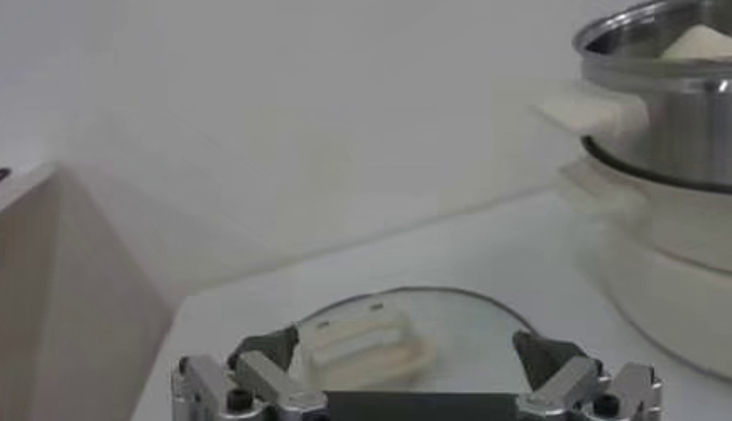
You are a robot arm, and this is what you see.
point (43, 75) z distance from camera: 59.1 cm.
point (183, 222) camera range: 66.6 cm.
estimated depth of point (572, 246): 55.2 cm.
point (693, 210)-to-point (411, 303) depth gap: 23.1 cm.
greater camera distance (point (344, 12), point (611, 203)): Point (344, 12).
